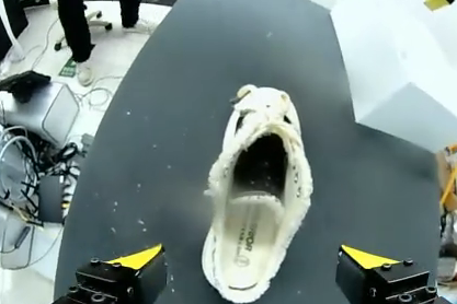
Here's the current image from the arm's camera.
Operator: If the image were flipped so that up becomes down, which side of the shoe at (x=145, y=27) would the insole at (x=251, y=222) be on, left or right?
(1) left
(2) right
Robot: 2
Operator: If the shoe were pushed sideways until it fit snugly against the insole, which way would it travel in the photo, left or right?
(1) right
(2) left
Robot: 1
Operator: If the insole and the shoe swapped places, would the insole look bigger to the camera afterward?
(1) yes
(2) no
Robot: 2
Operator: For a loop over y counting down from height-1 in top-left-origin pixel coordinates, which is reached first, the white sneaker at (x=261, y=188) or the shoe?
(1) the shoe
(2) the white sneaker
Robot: 2
